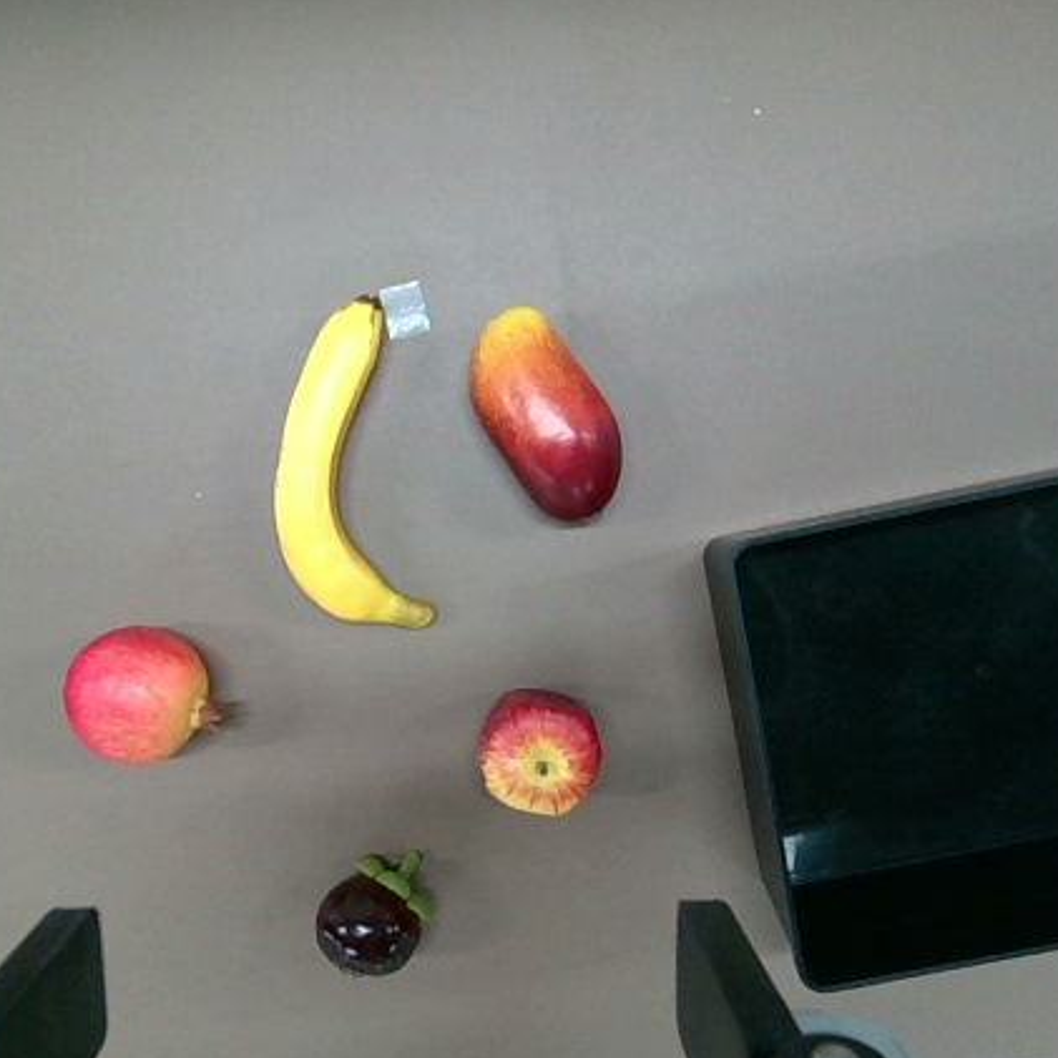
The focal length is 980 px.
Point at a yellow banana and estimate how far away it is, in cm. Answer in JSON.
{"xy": [330, 571], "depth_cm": 54.8}
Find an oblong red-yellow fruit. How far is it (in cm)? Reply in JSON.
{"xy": [541, 408], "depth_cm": 51.3}
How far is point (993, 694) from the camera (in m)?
0.579
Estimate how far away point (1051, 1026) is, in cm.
59.9
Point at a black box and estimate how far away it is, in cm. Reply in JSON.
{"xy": [993, 679], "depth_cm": 57.8}
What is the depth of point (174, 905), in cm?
60.5
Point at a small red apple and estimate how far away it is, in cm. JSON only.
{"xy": [541, 742], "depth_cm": 52.4}
